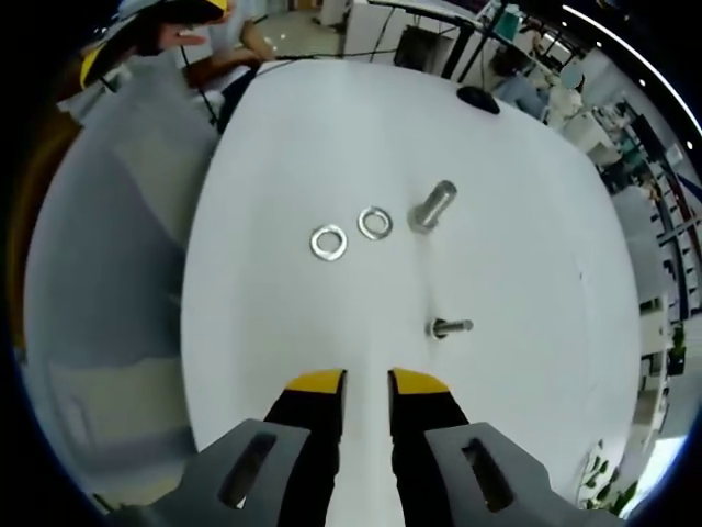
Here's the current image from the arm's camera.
[request] what is distance between the small bolt @ 449,327 and the large bolt @ 433,208
(A) 19 mm
(B) 107 mm
(C) 60 mm
(D) 33 mm
[reply] B
[request] does pixel 182,410 sit further than 110 mm away from the lens
(A) No
(B) Yes
[reply] B
[request] Distance of the small bolt @ 449,327 from camera < 300 mm?
(A) Yes
(B) No
[reply] A
[request] Give me the depth of pixel 485,108.
(A) 168 mm
(B) 81 mm
(C) 39 mm
(D) 351 mm
[reply] D
[request] Guess how far pixel 371,289 is from the lens.
(A) 105 mm
(B) 211 mm
[reply] B
[request] What's the spatial distance between pixel 182,410 and pixel 422,358?
(A) 173 mm
(B) 256 mm
[reply] B
[request] I'd like the distance from the camera to the large bolt @ 433,208.
(A) 202 mm
(B) 109 mm
(C) 373 mm
(D) 59 mm
[reply] A
[request] What's the depth to pixel 480,219?
(A) 256 mm
(B) 170 mm
[reply] A
